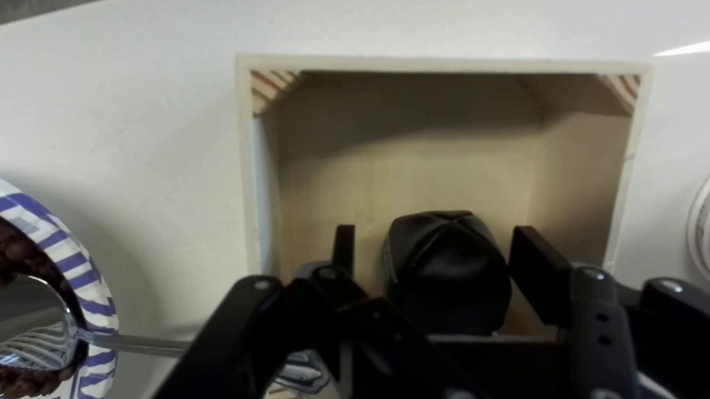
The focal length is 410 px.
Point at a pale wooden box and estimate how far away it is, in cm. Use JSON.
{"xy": [390, 137], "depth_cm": 19.1}
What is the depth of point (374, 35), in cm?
17.8
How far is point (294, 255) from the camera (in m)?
0.20
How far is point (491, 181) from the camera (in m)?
0.20
